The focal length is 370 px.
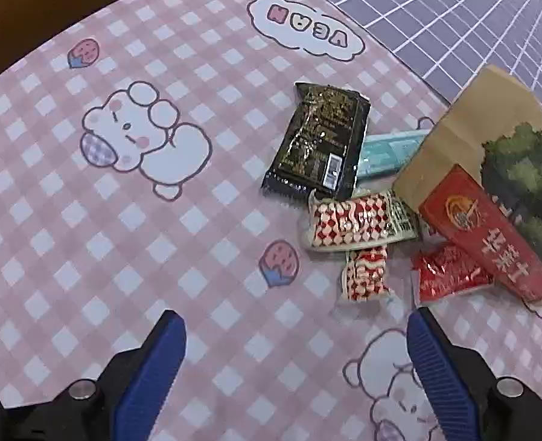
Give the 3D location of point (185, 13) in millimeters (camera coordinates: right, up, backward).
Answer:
(-65, 151, -240)

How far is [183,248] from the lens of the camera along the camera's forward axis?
0.629ft

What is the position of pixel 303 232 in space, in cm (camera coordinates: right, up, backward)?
(1.8, -0.7, -21.1)

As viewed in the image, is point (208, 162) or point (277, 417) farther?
point (208, 162)

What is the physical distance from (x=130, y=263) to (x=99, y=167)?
0.191 ft

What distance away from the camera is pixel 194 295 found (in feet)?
0.609

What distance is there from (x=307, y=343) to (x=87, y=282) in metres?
0.120

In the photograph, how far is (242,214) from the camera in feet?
0.673

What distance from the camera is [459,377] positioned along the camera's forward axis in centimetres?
7.6

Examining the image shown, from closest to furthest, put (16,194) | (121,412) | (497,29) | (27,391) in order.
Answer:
1. (121,412)
2. (27,391)
3. (16,194)
4. (497,29)

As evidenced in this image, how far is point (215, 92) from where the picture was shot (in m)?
0.225

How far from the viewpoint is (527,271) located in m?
0.203

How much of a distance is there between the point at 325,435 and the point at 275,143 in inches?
6.77

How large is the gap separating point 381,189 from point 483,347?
132mm

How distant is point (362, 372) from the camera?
0.633ft

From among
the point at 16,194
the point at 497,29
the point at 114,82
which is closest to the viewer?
the point at 16,194

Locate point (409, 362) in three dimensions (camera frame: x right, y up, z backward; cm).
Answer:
(8.2, -8.5, -20.1)

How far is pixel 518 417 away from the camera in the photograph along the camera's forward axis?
0.058m

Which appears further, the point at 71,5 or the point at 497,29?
the point at 497,29

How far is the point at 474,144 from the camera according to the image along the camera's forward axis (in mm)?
177

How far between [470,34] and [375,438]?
0.398 m

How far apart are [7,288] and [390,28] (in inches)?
13.69

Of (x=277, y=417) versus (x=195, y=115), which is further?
(x=195, y=115)
